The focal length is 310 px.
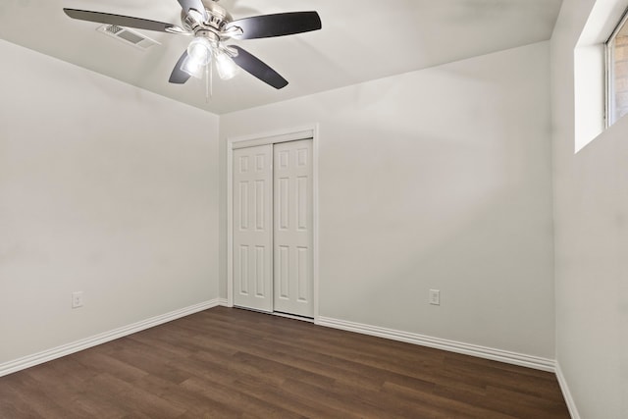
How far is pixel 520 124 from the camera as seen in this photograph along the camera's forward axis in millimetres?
2338

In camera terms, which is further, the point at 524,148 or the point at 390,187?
the point at 390,187

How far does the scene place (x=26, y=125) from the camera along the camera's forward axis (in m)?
2.35

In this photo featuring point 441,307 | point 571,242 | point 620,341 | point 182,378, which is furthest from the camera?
point 441,307

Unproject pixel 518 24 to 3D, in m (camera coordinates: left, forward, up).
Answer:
(-1.37, 2.05, 1.24)

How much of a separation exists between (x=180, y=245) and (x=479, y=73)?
339cm

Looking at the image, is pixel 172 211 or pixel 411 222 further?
pixel 172 211

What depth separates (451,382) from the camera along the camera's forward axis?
2.09 meters

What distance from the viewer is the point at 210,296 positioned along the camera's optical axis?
3.83 meters

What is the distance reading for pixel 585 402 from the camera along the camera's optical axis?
1.51 m

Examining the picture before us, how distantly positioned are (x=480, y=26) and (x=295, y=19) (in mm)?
1409

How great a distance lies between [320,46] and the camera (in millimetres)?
2344

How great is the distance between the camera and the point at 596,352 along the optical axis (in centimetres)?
136

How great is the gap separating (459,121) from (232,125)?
8.55ft

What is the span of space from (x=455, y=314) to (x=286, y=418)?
1.61 metres

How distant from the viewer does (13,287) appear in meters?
2.27

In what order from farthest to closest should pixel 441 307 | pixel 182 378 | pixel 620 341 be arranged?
pixel 441 307 > pixel 182 378 > pixel 620 341

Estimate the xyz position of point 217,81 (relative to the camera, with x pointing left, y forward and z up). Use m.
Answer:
(0.93, 2.96, 1.23)

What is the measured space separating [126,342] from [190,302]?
2.88ft

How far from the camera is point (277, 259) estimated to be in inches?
141

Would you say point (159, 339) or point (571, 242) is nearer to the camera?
point (571, 242)

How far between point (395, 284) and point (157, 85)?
3005mm

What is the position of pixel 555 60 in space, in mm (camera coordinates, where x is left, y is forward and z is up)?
(-1650, 2092, 1017)
